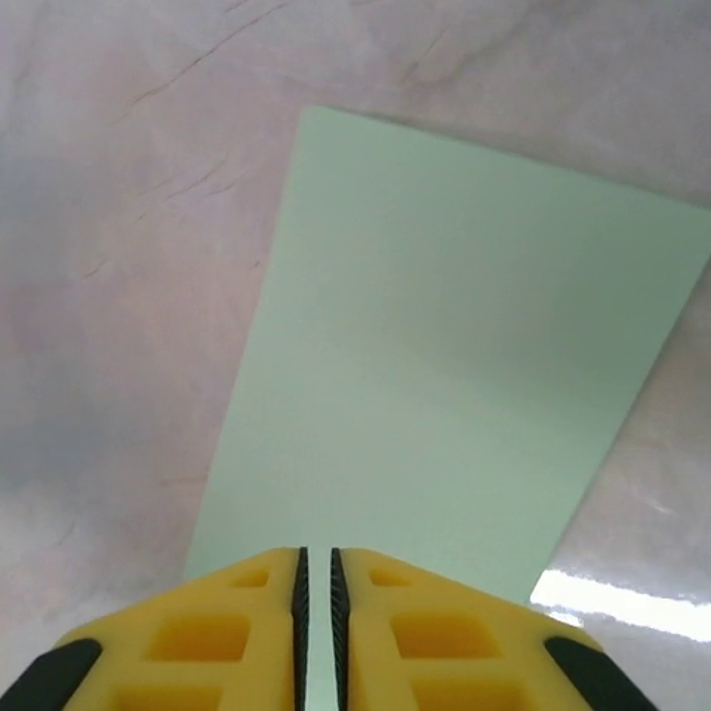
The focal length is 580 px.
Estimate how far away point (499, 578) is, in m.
0.137
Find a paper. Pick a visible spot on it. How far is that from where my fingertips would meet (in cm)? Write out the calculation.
Where the fingertips would meet: pixel (319, 577), depth ≈ 9.3 cm
Paper: pixel (470, 307), depth ≈ 12.9 cm
Ahead = object depth - fingertip depth = 12.9 - 9.3 = 3.6 cm
Right of the fingertips ≈ 3.4 cm
Down from the fingertips ≈ -4.6 cm
Straight-line distance = √(ahead² + right² + down²) = √(3.6² + 3.4² + (-4.6)²) = 6.8 cm
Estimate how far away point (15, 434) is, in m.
0.269
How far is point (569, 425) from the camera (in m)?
0.121
